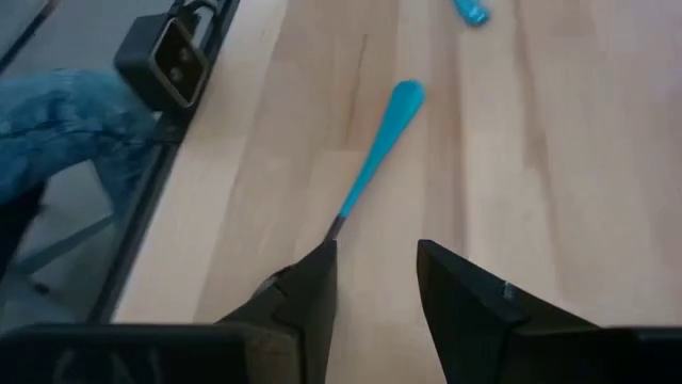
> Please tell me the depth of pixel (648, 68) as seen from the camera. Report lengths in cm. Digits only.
22.7
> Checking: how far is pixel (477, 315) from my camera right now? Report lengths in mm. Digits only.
68
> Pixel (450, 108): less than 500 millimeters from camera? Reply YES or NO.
YES
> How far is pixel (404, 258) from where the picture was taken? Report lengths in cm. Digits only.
18.4
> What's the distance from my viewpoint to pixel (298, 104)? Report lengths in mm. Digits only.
240
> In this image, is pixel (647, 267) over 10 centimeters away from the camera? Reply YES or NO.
YES
